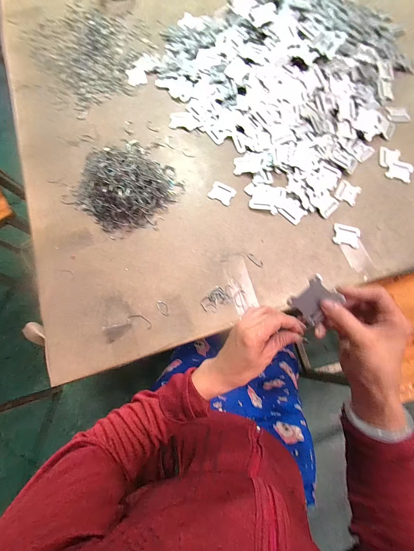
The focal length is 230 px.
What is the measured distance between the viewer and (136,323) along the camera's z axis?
1.490 ft

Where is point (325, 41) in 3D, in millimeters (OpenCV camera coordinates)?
(264, -524, 523)

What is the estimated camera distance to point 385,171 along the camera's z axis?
0.53 m

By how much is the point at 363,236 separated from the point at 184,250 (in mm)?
378

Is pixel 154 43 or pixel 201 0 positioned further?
pixel 201 0

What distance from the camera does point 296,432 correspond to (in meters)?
0.46

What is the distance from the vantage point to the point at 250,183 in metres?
0.53

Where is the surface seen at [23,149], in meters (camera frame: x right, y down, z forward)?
(-0.447, -0.307, 0.572)

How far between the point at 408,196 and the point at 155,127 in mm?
610

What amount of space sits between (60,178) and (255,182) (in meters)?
0.45

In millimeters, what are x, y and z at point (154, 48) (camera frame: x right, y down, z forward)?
(-147, -633, 653)

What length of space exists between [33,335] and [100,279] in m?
0.16

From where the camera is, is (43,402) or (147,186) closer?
(147,186)

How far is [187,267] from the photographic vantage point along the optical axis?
1.576 feet

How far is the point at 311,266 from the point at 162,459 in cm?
42.6

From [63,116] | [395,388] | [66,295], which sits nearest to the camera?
[395,388]

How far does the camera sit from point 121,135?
1.892 feet

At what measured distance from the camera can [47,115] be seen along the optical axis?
1.925ft

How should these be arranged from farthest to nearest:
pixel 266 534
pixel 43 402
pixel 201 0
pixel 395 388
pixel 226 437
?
pixel 43 402 → pixel 201 0 → pixel 226 437 → pixel 395 388 → pixel 266 534

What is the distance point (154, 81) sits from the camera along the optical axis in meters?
0.62

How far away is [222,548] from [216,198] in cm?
51.7

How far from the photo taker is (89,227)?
511 mm

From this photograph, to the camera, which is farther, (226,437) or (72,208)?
(72,208)
